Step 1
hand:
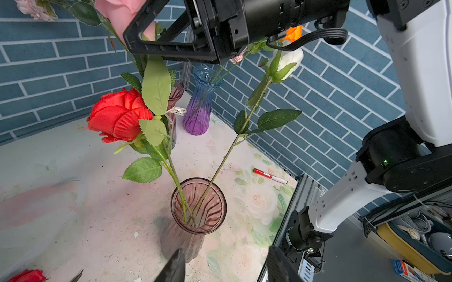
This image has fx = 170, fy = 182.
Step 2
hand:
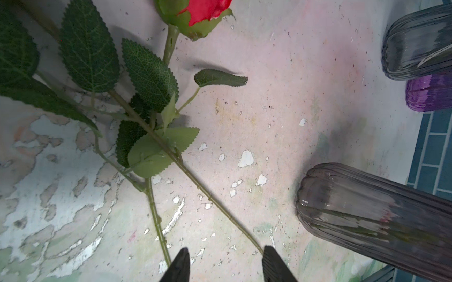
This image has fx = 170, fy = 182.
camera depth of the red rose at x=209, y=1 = 0.120 m
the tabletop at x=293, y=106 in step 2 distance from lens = 0.225 m
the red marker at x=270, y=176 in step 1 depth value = 0.690 m
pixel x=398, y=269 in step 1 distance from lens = 0.596 m
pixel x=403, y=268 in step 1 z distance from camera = 0.603 m
